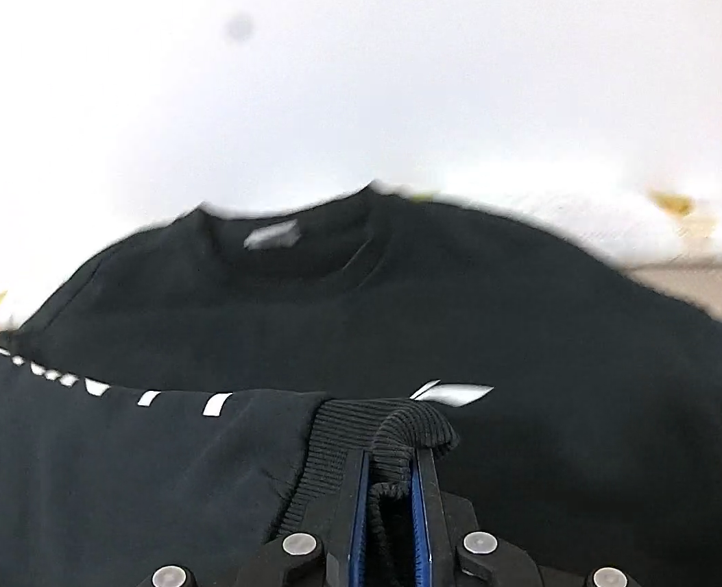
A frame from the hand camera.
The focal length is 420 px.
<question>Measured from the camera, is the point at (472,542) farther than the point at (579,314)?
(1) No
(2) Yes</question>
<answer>(1)</answer>
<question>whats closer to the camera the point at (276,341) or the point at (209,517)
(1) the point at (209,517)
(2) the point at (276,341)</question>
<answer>(1)</answer>
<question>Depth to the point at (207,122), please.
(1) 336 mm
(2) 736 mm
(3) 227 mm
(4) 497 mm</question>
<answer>(1)</answer>
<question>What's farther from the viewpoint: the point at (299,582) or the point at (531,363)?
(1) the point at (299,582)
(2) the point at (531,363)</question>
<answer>(2)</answer>
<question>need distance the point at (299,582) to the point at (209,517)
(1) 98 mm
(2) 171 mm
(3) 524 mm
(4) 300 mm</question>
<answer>(1)</answer>
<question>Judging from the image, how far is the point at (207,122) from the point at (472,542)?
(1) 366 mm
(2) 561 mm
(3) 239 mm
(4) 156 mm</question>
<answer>(1)</answer>
